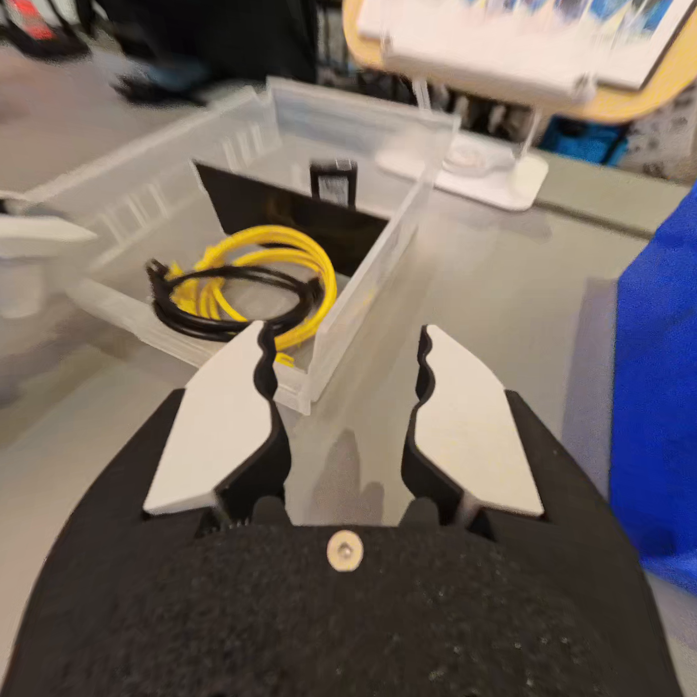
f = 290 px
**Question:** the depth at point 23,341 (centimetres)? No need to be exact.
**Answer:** Roughly 24 cm.

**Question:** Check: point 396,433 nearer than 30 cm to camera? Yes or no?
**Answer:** Yes.

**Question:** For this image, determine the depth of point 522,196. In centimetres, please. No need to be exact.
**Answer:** Roughly 39 cm.

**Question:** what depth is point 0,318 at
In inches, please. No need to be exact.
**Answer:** Roughly 10 in.

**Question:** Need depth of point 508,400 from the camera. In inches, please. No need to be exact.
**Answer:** Roughly 3 in.

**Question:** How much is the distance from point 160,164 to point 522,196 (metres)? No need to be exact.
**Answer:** Roughly 0.42 m.

